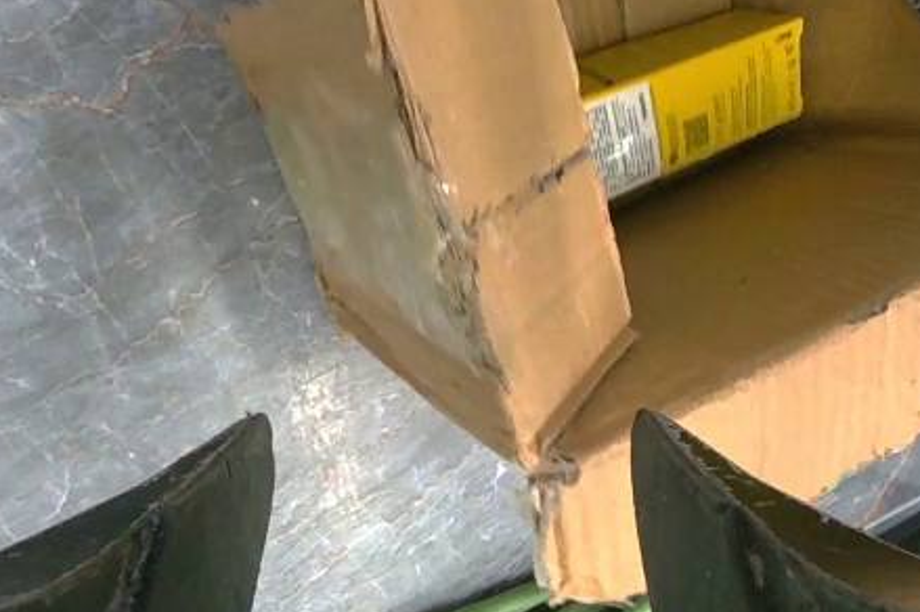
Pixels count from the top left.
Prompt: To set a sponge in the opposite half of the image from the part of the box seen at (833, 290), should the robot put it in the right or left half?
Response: left

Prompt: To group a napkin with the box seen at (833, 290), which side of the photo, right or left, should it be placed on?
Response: right

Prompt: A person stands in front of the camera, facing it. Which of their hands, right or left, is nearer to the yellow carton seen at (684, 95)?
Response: left

